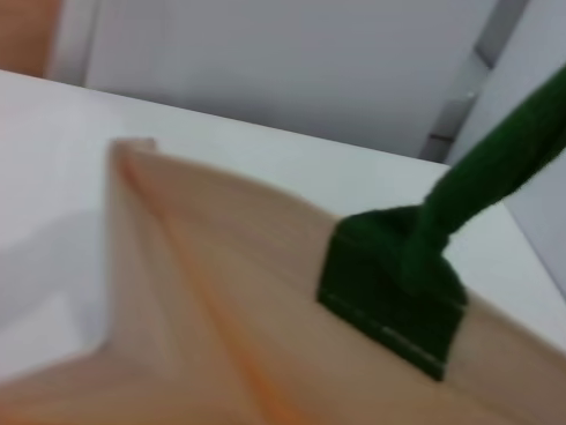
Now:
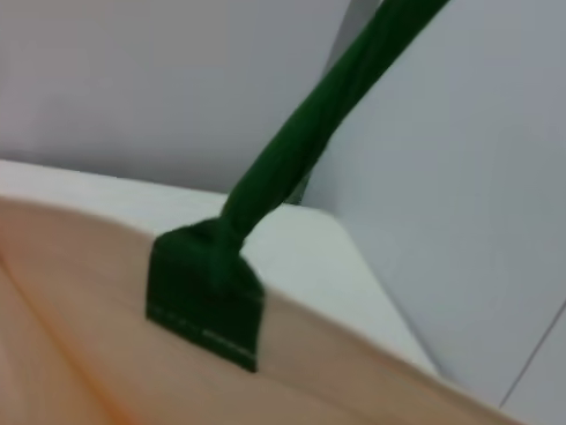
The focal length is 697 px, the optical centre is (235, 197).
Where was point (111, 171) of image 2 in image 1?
[251, 118]
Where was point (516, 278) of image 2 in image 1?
out of view
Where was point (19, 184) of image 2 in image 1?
[165, 126]
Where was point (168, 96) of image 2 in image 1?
[315, 42]
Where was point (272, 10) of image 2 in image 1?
out of view
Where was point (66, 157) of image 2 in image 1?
[209, 102]
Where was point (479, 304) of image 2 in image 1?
out of view
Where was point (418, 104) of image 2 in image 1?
out of view
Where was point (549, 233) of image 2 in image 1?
out of view
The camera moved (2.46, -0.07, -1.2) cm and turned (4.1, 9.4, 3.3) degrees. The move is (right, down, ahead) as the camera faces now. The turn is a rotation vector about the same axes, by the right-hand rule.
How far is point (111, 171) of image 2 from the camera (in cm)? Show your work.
Match in image 1: (251, 118)
Lens distortion: small
With the camera's turn undone = (251, 118) rotated by (-4.1, -9.4, -3.3) degrees = (133, 170)
Parallax in x = 133 - 111 = 22 px
Pixels from centre = 133 - 235 = -102 px
Depth = (focal length · move right - pixels from centre · move ahead) / parallax = (697 · 2.46 - (-102) · (-1.2)) / 22 = (1714.62 - 122.4) / 22 = 1592.22 / 22 = 72.4 cm
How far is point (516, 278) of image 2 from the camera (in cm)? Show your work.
Match in image 1: out of view, so can't triangulate
Depth ≈ 50.3 cm
